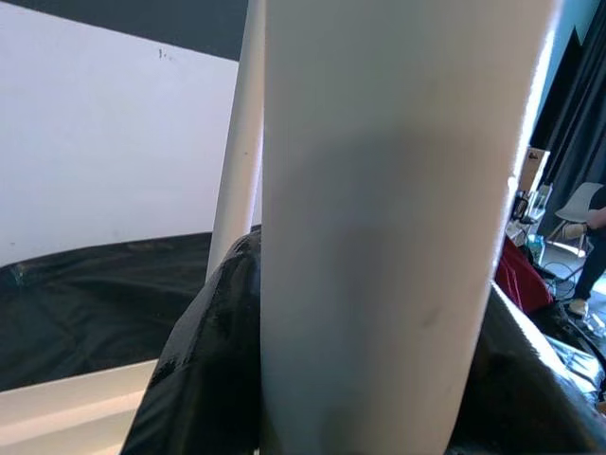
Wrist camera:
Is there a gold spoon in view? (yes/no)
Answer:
no
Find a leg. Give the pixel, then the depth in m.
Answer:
[379, 238], 0.05 meters
